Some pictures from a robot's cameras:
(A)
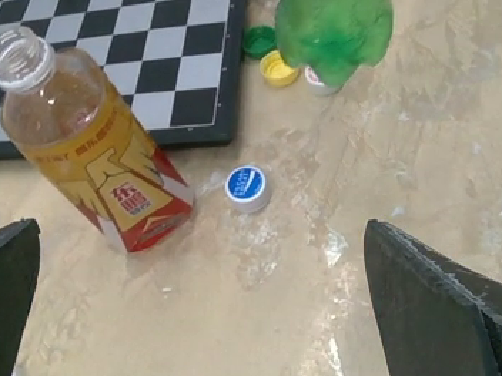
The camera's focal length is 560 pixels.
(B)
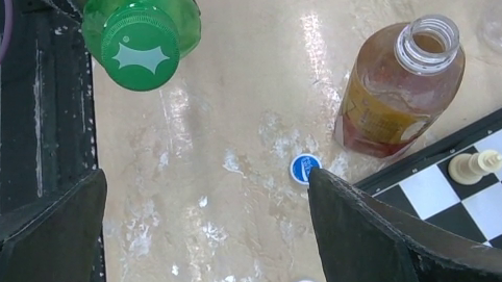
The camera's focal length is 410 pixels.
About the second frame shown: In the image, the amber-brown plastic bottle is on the right.
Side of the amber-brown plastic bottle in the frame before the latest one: left.
